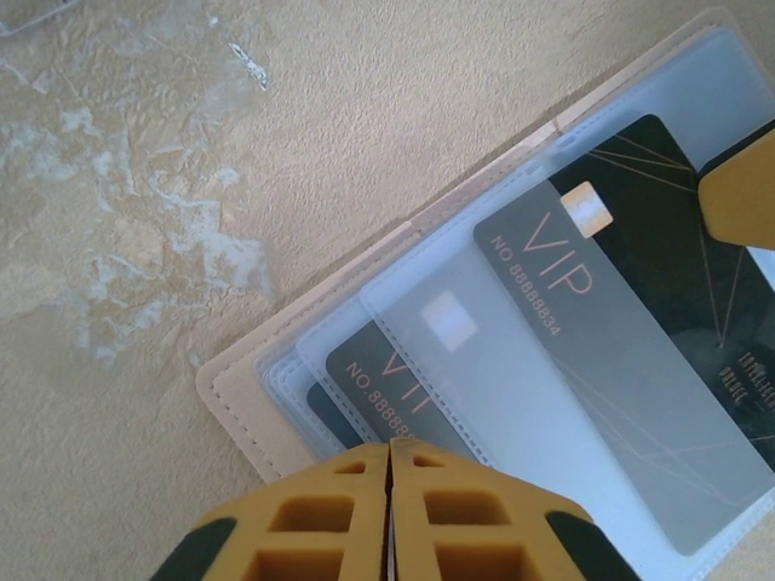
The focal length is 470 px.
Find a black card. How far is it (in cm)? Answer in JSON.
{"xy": [365, 366], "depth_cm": 10.2}
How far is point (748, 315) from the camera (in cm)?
11.6
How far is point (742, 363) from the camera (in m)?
0.115
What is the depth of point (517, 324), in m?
0.107
